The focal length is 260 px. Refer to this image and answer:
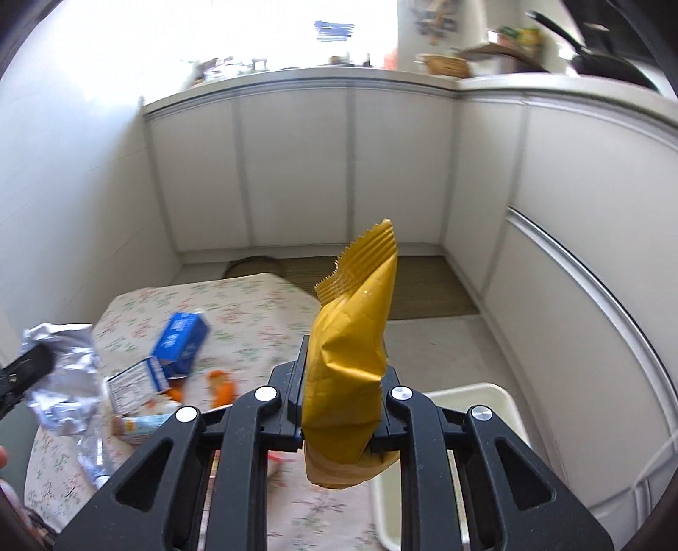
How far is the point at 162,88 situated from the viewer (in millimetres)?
718

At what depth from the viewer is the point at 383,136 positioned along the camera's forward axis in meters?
0.801

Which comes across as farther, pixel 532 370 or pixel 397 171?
pixel 397 171

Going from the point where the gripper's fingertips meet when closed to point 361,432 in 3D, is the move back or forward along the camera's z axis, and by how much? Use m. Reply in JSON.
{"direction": "back", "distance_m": 0.064}

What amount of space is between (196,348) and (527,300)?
0.721 m

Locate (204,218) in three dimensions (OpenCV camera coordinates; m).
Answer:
(-0.531, -0.254, 0.958)

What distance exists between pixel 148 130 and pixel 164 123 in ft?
0.279

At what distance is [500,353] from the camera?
0.670m

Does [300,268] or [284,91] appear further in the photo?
[300,268]

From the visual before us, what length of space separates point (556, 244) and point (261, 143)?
0.921 metres

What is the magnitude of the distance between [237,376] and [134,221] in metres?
0.793

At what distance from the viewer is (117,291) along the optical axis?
658mm

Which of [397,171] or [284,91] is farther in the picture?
[397,171]

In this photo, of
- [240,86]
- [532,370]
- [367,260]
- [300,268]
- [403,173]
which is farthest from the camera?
[300,268]

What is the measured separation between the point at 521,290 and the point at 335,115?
778 mm

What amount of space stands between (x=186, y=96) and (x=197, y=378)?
92.4cm

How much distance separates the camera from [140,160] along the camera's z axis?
718 millimetres

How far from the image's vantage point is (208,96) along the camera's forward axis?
674mm

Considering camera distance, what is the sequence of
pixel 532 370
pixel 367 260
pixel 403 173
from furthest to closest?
pixel 403 173 → pixel 532 370 → pixel 367 260

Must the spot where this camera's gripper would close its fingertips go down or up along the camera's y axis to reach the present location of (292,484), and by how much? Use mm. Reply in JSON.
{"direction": "down", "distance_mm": 198}

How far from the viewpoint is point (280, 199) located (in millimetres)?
933

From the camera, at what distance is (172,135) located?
742mm

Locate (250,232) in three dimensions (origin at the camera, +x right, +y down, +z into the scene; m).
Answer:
(-0.337, -0.196, 1.008)

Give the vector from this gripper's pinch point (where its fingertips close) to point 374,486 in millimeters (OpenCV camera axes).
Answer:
(46, 197, 96)

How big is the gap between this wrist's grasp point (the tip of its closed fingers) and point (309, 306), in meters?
0.443

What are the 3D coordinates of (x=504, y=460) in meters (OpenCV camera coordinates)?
(0.049, 0.052, 0.050)

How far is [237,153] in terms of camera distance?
81.6 centimetres
